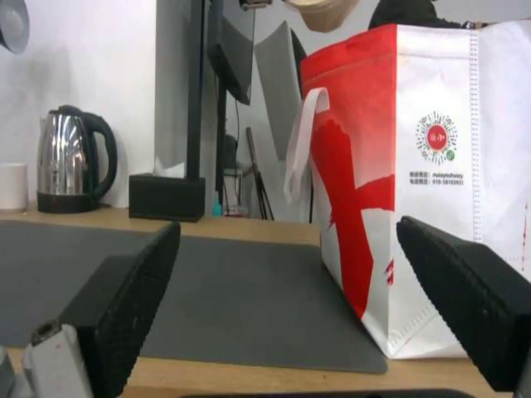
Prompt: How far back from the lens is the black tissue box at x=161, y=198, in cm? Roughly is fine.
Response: 79cm

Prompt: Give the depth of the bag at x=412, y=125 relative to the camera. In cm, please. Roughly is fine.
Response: 30cm

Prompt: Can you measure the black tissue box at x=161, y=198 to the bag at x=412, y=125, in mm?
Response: 686mm

